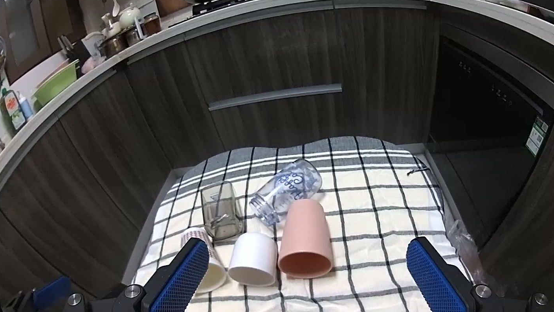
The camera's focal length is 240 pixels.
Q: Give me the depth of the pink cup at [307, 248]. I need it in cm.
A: 29.3
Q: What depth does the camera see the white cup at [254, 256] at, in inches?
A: 12.0
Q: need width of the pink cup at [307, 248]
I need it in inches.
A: 2.6
